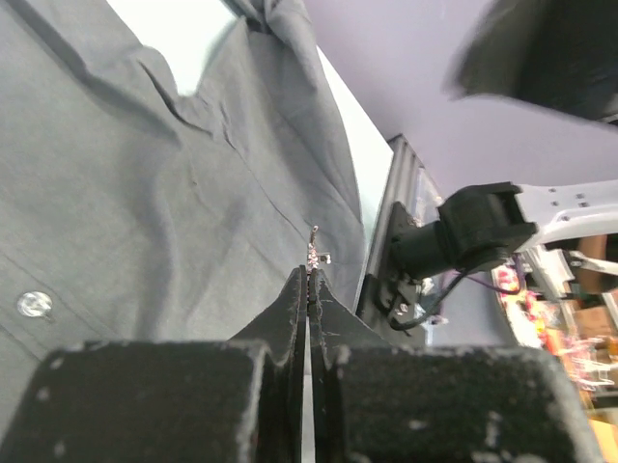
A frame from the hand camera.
- What's the range from the camera to the point at (252, 261)? Round it. Reply in plain English.
- Approximately 28 cm.
- What's the range from the camera to the small silvery brooch at (312, 253)? Round it. Reply in plain English.
- Approximately 16 cm.
- What's the range from the camera to the point at (220, 262)? Round it. Reply in plain English.
- Approximately 26 cm.
- What's the range from the camera to the point at (377, 167)? Round it. Reply in plain English.
- Approximately 57 cm.
- What's the range from the camera to the point at (104, 319)? Round it. Reply in plain English.
- Approximately 19 cm.
- What's the range from the camera to the point at (482, 224)? Round it. Reply in plain English.
- Approximately 38 cm.
- Estimate depth: the point at (206, 208). Round it. Reply in plain English.
- 27 cm from the camera.
